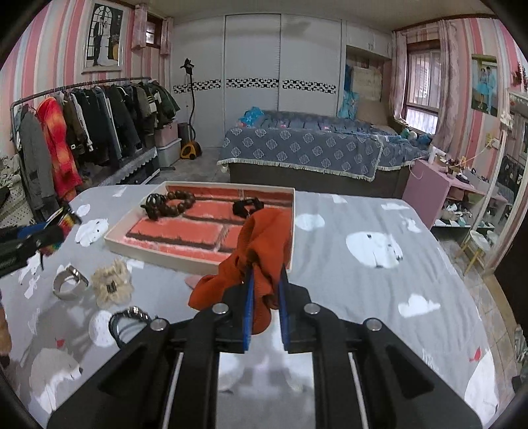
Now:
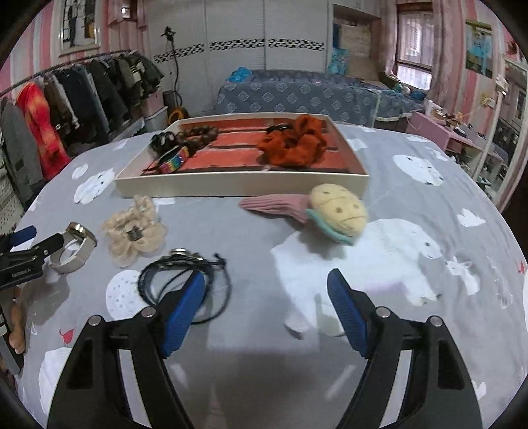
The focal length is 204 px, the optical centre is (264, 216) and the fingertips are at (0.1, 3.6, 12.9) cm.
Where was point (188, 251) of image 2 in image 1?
[141, 311]
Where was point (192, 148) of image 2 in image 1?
[170, 214]
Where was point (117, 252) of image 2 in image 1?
[99, 297]
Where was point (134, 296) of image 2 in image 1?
[106, 330]
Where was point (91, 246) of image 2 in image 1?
[83, 286]
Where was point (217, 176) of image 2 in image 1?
[170, 257]
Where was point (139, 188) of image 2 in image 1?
[121, 249]
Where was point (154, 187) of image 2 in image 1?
[131, 252]
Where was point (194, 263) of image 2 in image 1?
[143, 319]
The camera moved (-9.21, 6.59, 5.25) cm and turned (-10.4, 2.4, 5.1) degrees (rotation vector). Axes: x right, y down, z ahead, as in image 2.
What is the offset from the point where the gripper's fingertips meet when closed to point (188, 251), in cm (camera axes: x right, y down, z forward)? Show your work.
Same point in image 1: (141, 311)
Lens distortion: too large to triangulate
Depth by eye: about 16.8 cm
Right of the camera: about -6.6 cm
Down from the camera: about 3.1 cm
Offset = (right, down, depth) - fingertips = (-6.6, 3.1, 16.8) - (0.1, 3.6, 12.9) = (-6.7, -0.5, 3.9) cm
Between the fingers? no
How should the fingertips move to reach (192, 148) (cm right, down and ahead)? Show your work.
Same point in image 1: (170, 214)
Lens distortion: too large to triangulate
Depth by eye: about 31.4 cm
Right of the camera: about -12.0 cm
Down from the camera: about -11.4 cm
Offset = (right, down, depth) - fingertips = (-12.0, -11.4, 31.4) - (0.1, 3.6, 12.9) = (-12.1, -15.0, 18.5) cm
Between the fingers? no
